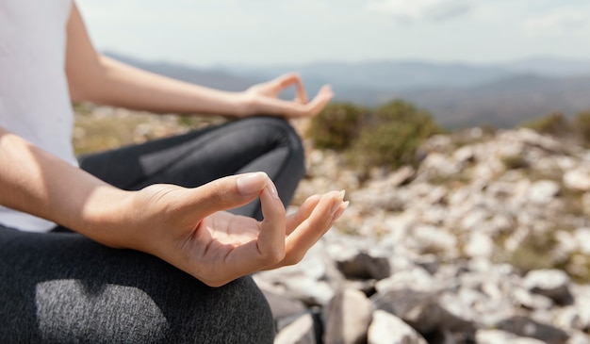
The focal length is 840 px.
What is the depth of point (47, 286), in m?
1.312
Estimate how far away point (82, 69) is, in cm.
190.1
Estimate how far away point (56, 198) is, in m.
1.329
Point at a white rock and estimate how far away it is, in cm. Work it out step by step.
Pixel: (549, 284)
Endpoints: (524, 277), (568, 289)
Span in pixels = √((568 - 524)² + (289 - 277)²) = 46 px
Physical span ≈ 16.4 cm
Distance = focal length · physical span / span in pixels = 840 · 16.4 / 46 = 299.5 cm
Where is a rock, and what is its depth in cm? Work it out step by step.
Pixel: (365, 267)
Endpoints: (336, 266), (389, 268)
Span in pixels = √((389 - 336)² + (268 - 266)²) = 53 px
Physical span ≈ 14.1 cm
Distance = focal length · physical span / span in pixels = 840 · 14.1 / 53 = 223.5 cm
